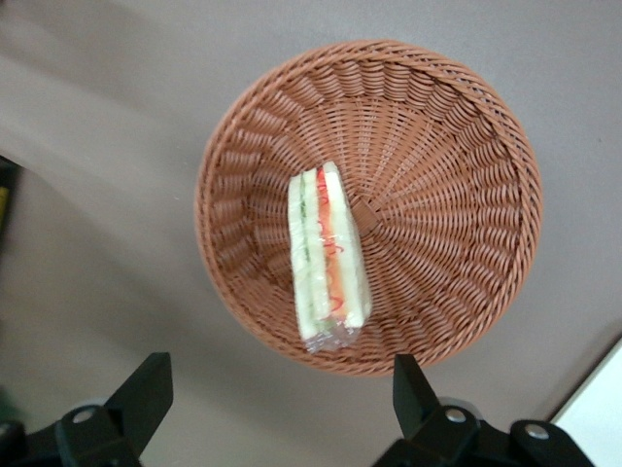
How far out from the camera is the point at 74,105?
0.38 metres

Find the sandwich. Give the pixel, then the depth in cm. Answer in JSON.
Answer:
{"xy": [329, 255], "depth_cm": 29.1}

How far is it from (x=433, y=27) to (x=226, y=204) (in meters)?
0.24

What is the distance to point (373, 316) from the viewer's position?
0.39m

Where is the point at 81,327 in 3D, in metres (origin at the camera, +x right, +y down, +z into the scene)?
(-0.282, 0.108, 0.454)

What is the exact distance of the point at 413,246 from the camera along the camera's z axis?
0.36 m

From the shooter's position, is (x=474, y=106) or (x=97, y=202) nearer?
(x=474, y=106)

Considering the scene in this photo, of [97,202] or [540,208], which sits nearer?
[540,208]

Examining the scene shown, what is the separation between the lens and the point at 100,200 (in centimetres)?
40.5

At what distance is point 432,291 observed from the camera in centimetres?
37.1

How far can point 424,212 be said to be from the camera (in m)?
0.35

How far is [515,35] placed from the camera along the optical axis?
1.030ft

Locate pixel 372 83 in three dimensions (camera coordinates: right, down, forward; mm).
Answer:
(49, -130, 314)

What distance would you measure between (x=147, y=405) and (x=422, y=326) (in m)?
0.29

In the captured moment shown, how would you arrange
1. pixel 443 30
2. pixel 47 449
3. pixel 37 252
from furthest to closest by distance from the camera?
pixel 37 252, pixel 443 30, pixel 47 449

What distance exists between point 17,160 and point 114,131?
11.9 centimetres

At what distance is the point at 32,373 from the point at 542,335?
0.61m

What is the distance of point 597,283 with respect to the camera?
361mm
